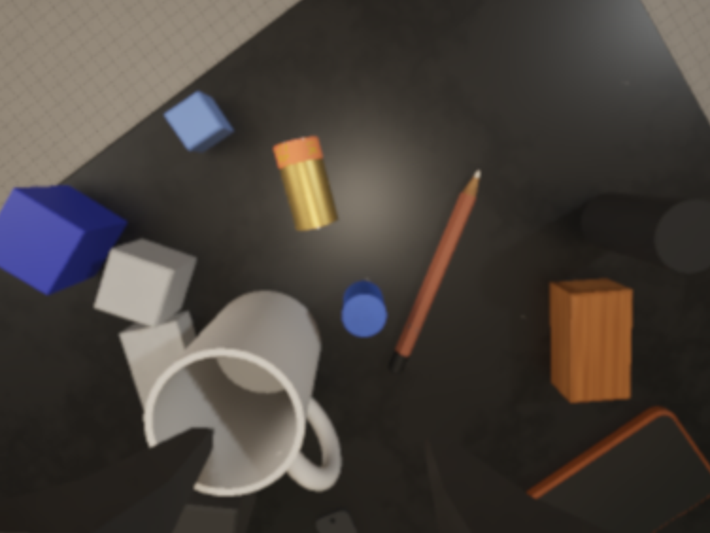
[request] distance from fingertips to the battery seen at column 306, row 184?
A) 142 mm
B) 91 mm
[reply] A
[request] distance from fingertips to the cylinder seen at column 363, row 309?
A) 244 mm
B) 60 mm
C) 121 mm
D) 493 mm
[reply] C
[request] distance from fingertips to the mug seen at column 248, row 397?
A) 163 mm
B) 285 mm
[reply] A
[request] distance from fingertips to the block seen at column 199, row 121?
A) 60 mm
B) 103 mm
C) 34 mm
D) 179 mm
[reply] D
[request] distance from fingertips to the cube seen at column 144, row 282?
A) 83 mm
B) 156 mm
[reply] B
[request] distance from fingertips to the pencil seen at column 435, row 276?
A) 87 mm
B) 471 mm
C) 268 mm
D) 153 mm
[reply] D
